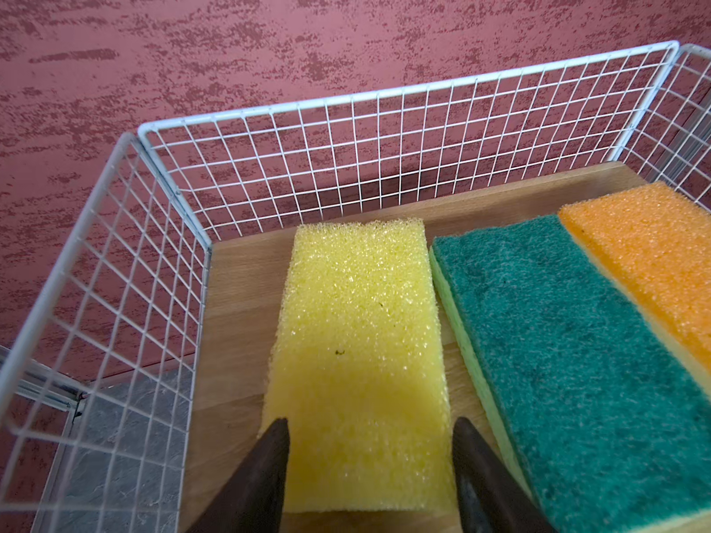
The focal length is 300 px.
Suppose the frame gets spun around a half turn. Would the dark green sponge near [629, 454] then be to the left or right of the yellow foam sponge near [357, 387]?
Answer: Left.
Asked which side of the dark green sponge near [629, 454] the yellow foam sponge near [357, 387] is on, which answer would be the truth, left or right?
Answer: Left.
